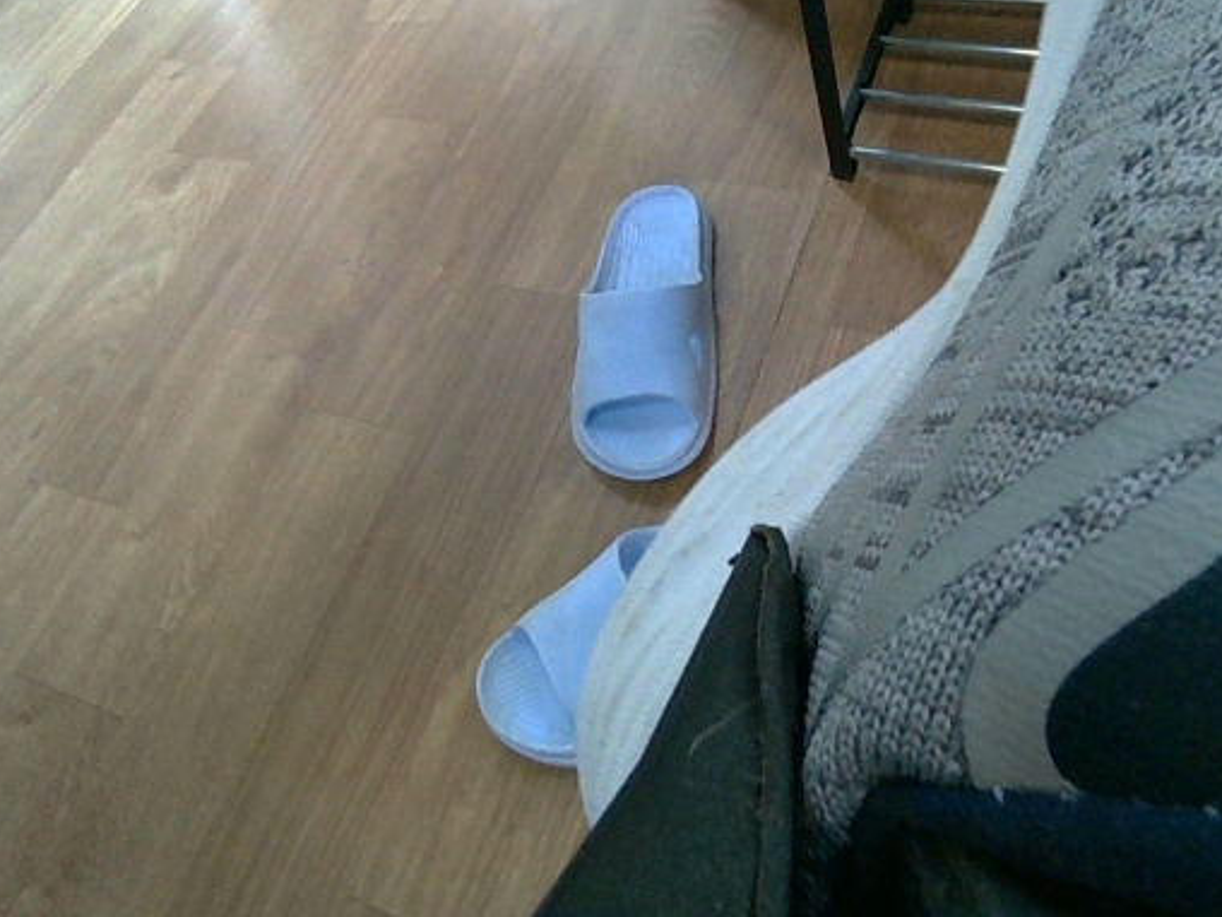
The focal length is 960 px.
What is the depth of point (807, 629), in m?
0.076
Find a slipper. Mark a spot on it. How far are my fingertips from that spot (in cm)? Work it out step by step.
Where the fingertips would meet: pixel (795, 552), depth: about 10.2 cm
Slipper: pixel (645, 376), depth: about 63.9 cm
Ahead = object depth - fingertip depth = 63.9 - 10.2 = 53.7 cm
Right of the fingertips: about -5.3 cm
Down from the fingertips: about -0.4 cm
Total distance = sqrt(ahead^2 + right^2 + down^2) = sqrt(53.7^2 + (-5.3)^2 + (-0.4)^2) = 54.0 cm
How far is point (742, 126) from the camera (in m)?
0.805
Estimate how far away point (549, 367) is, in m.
0.717
